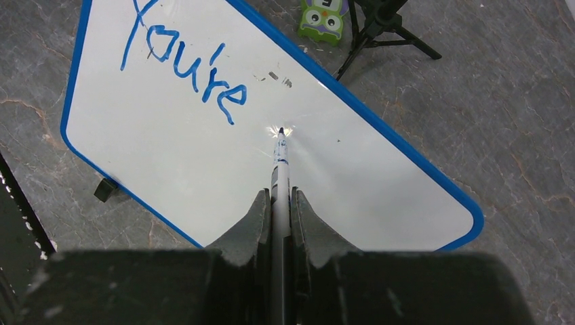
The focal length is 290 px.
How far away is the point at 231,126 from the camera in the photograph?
20.8cm

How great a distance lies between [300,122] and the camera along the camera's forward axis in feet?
0.627

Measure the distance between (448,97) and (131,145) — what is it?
0.362m

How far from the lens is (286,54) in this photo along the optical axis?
172 mm

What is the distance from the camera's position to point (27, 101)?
29.3 centimetres

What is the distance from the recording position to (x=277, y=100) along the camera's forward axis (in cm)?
18.8

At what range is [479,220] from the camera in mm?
188

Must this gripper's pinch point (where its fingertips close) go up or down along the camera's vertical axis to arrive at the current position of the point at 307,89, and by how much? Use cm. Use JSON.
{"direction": "up", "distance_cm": 6.2}

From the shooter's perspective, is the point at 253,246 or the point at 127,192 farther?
the point at 127,192

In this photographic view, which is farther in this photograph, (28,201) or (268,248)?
(28,201)

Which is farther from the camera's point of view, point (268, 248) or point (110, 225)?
point (110, 225)

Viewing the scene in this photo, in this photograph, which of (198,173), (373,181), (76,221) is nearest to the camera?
(373,181)

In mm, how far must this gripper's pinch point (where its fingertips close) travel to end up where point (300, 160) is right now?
59

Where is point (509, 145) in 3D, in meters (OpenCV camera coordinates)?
(0.290, -0.024, 0.376)

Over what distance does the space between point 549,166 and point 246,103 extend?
423 mm

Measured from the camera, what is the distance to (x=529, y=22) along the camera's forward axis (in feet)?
1.277

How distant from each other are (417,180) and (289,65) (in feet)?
0.355

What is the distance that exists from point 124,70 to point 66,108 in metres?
0.082

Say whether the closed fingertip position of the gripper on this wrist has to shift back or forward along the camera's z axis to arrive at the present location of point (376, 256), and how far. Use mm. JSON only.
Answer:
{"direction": "back", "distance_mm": 116}

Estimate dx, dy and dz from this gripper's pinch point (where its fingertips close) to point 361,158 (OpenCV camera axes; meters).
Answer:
(0.050, -0.020, 0.041)

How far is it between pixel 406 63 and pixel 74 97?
0.350 m

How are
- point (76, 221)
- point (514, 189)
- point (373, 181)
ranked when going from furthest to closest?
1. point (514, 189)
2. point (76, 221)
3. point (373, 181)

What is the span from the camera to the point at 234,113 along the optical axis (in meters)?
0.202

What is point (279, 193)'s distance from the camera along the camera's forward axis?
0.425 ft

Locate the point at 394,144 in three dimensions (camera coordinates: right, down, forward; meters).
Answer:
(0.067, -0.012, 0.180)

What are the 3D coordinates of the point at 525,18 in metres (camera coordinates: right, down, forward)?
(0.320, -0.194, 0.389)

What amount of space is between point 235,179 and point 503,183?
0.350m
